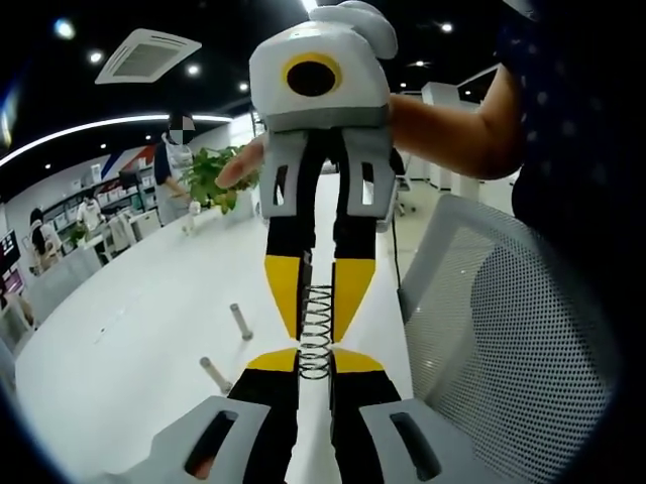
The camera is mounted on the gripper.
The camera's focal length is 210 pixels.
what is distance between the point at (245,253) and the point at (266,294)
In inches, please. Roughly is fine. 8 inches.
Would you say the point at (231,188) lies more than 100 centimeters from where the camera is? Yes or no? No.
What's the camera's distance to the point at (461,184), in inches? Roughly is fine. 124 inches.
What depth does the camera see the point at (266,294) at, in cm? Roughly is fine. 35 centimeters.
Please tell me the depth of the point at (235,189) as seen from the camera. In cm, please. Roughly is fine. 72 centimeters.
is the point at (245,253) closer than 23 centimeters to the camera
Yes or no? No.
